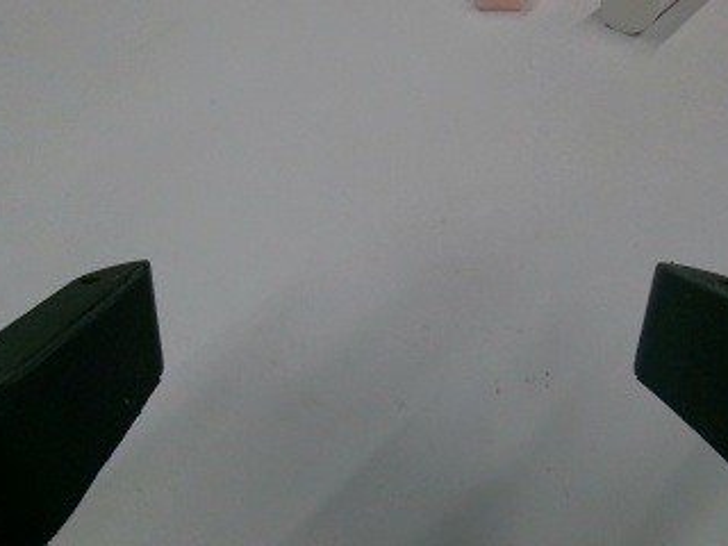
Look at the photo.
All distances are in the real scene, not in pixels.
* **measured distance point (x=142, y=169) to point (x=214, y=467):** 0.137 m
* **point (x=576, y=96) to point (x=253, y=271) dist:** 0.152 m
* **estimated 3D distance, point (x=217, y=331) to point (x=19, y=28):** 0.263 m
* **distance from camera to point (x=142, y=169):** 0.217 m
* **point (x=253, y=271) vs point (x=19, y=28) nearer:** point (x=253, y=271)
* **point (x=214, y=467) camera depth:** 0.145 m
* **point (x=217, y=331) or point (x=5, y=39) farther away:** point (x=5, y=39)
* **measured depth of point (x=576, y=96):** 0.208 m
